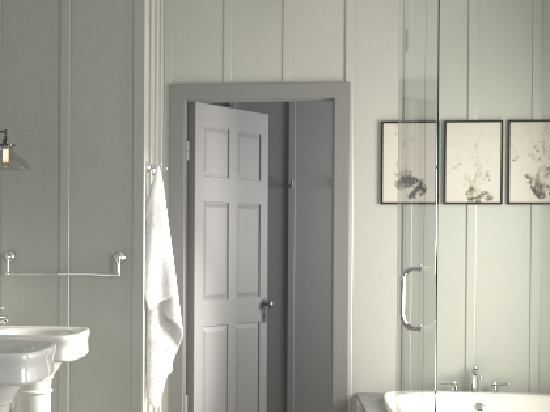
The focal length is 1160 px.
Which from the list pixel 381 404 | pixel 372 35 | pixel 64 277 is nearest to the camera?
pixel 64 277

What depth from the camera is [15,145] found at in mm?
5314

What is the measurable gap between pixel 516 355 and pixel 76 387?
255cm

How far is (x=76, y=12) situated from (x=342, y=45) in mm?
1672

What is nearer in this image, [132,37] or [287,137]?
[132,37]

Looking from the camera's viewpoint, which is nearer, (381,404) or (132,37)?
(132,37)

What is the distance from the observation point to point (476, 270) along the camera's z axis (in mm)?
3694

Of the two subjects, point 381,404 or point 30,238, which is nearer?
point 30,238

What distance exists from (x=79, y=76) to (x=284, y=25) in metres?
1.48

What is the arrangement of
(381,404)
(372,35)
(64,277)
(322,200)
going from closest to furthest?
(64,277)
(381,404)
(372,35)
(322,200)

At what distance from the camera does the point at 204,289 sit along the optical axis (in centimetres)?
671

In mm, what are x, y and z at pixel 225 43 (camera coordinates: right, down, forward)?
(-281, -916, 6611)

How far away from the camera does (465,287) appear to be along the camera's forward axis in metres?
3.69

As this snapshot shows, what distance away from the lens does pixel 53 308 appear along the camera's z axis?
5.55m

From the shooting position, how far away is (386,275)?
657cm

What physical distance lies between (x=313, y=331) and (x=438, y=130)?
4.30m

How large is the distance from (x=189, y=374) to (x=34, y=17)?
2.25 m

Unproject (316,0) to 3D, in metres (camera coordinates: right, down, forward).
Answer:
(0.22, -1.15, 6.62)

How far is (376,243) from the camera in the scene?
6.58 metres

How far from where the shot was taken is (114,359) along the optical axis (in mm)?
5538

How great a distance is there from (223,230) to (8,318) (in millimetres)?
1710

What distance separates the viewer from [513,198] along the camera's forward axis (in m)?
3.70

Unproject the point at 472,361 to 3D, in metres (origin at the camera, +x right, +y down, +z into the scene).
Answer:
(0.60, 0.48, 3.69)
